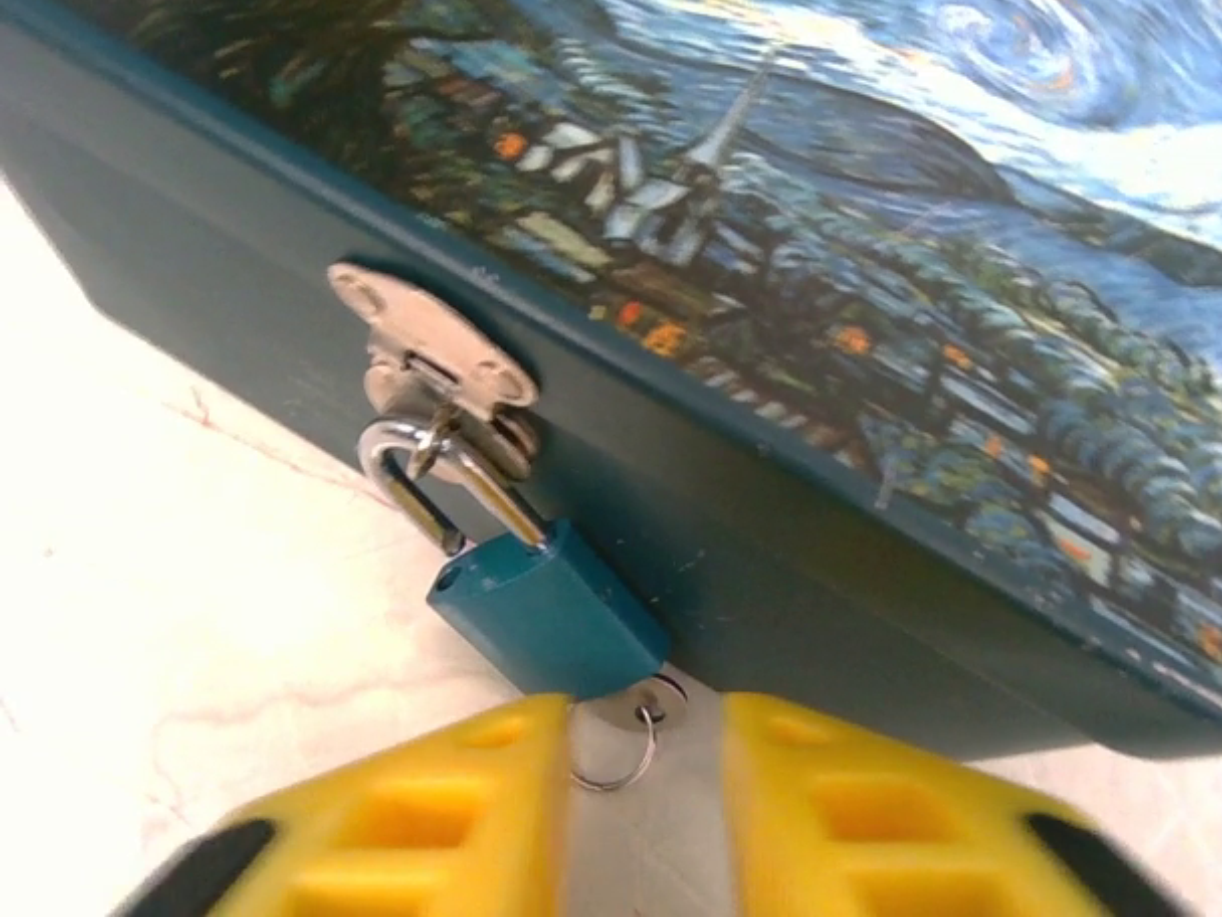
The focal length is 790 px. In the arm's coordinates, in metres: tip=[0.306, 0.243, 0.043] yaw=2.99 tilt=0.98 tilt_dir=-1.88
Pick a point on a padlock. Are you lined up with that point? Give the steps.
Padlock: pixel (541, 604)
Going straight down, the gripper lands at: (601, 765)
Offset right in the picture ≈ -0.013 m
Offset up in the picture ≈ 0.015 m
Picture right, in the arm's axes = (cos(yaw), sin(yaw)) = (cos(2.99), sin(2.99)) = (-0.989, 0.151)
Picture up, in the arm's axes = (-sin(yaw), cos(yaw)) = (-0.151, -0.989)
Move = offset right * picture right + offset up * picture up = -0.013 * (-0.989, 0.151) + 0.015 * (-0.151, -0.989) = (0.011, -0.017) m
Goal = tip + move = (0.306, 0.243) + (0.011, -0.017) = (0.317, 0.226) m
Length of the move = sqrt(0.011^2 + (-0.017)^2) = 0.02025 m
Lined up (within 0.02 m)? 0.02025 >= 0.02, so no
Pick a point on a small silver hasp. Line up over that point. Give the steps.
Small silver hasp: pixel (435, 334)
Going straight down, the gripper lands at: (601, 765)
Offset right in the picture ≈ -0.027 m
Offset up in the picture ≈ 0.030 m
Picture right, in the arm's axes = (cos(yaw), sin(yaw)) = (cos(2.99), sin(2.99)) = (-0.989, 0.151)
Picture up, in the arm's axes = (-sin(yaw), cos(yaw)) = (-0.151, -0.989)
Move = offset right * picture right + offset up * picture up = -0.027 * (-0.989, 0.151) + 0.030 * (-0.151, -0.989) = (0.022, -0.034) m
Goal = tip + move = (0.306, 0.243) + (0.022, -0.034) = (0.328, 0.209) m
Length of the move = sqrt(0.022^2 + (-0.034)^2) = 0.040 m
Lined up before moving (within 0.02 m)? 0.040 >= 0.02, so no
